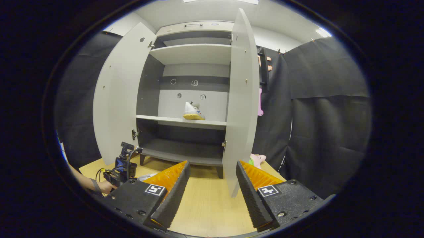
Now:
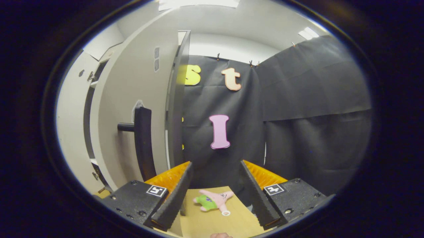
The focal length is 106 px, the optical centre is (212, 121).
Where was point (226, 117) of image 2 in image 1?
[261, 90]
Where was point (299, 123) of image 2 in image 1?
[320, 101]
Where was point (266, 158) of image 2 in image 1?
[292, 131]
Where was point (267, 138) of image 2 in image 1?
[293, 114]
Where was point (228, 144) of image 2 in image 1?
[262, 113]
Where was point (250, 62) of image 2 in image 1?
[278, 50]
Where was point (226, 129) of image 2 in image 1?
[261, 100]
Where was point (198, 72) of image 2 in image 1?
hidden
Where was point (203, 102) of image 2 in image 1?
hidden
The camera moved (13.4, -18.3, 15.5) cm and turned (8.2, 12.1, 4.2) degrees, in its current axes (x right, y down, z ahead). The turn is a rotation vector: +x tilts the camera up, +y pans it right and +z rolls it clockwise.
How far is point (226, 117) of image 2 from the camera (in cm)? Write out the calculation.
Match in image 1: (261, 90)
Lens distortion: too large to triangulate
Depth by eye ≈ 83.6 cm
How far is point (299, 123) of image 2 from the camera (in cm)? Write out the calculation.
Match in image 1: (320, 101)
Lens distortion: too large to triangulate
Depth by eye ≈ 54.8 cm
